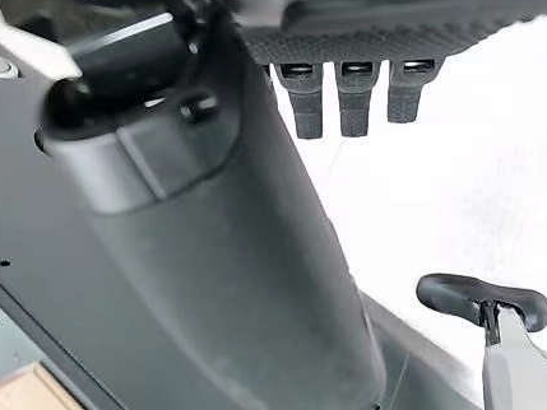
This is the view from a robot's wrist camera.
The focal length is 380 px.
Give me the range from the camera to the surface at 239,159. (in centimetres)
5.7 centimetres, roughly.

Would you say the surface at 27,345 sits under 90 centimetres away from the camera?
Yes

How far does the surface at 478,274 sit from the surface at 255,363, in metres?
~0.588 metres

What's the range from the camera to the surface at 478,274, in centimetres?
Somewhere near 56.3 centimetres.

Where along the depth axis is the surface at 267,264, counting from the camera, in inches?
2.5 inches.

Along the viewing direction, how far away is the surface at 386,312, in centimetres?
Roughly 64.3 centimetres.

